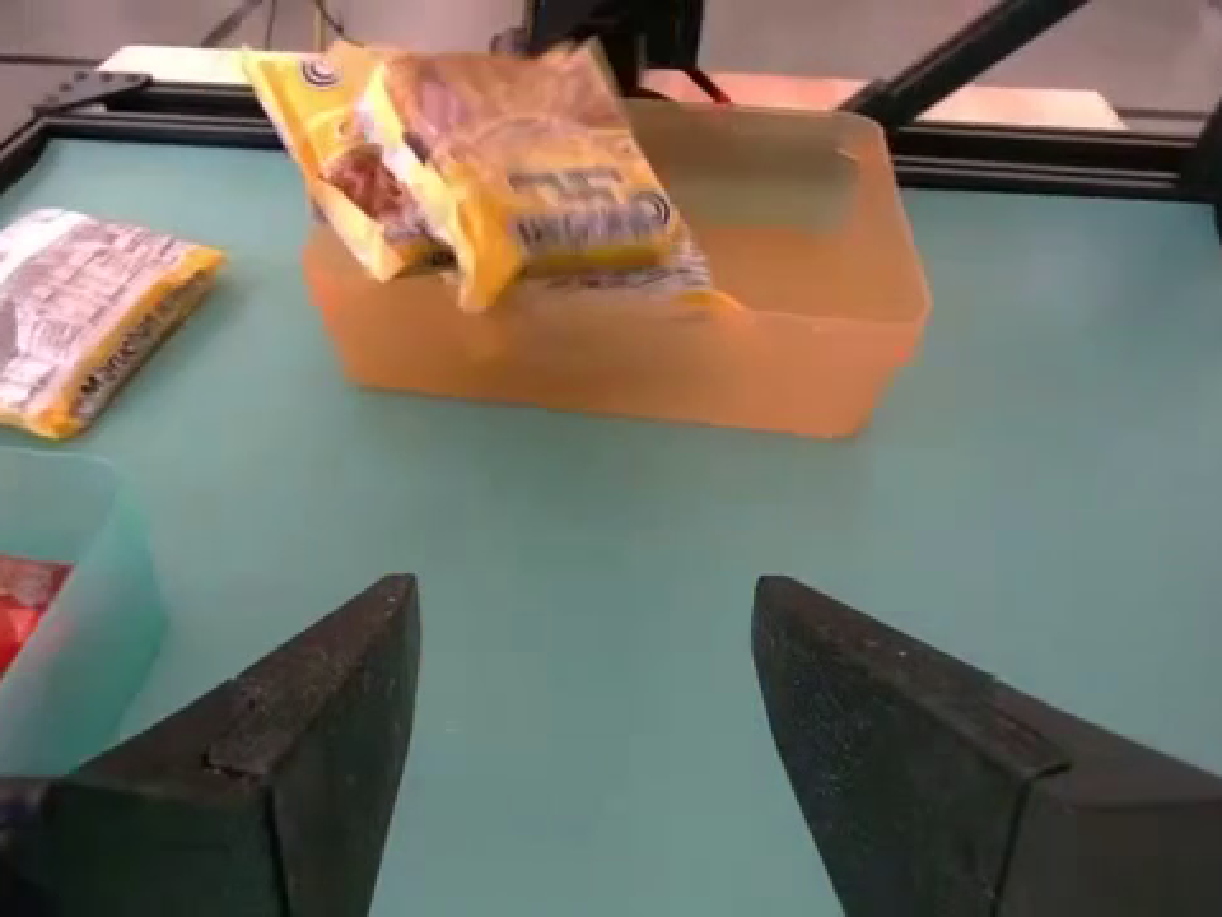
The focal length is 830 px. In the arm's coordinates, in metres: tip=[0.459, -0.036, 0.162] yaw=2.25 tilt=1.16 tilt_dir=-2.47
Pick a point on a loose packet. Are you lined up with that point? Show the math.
Loose packet: at (36, 317)
Going straight down, the gripper lands: below the image
Error right in the image ≈ -0.230 m
Error up in the image ≈ 0.255 m
Image right, in the arm's axes = (cos(yaw), sin(yaw)) = (cos(2.25), sin(2.25)) = (-0.628, 0.778)
Image up, in the arm's axes = (-sin(yaw), cos(yaw)) = (-0.778, -0.628)
Move = error right × image right + error up × image up = -0.230 × (-0.628, 0.778) + 0.255 × (-0.778, -0.628) = (-0.054, -0.339) m
Target = tip + move = (0.459, -0.036) + (-0.054, -0.339) = (0.405, -0.375) m
Distance to move = √((-0.054)² + (-0.339)²) = 0.343 m
Lined up (within 0.02 m)? 0.343 ≥ 0.02, so no
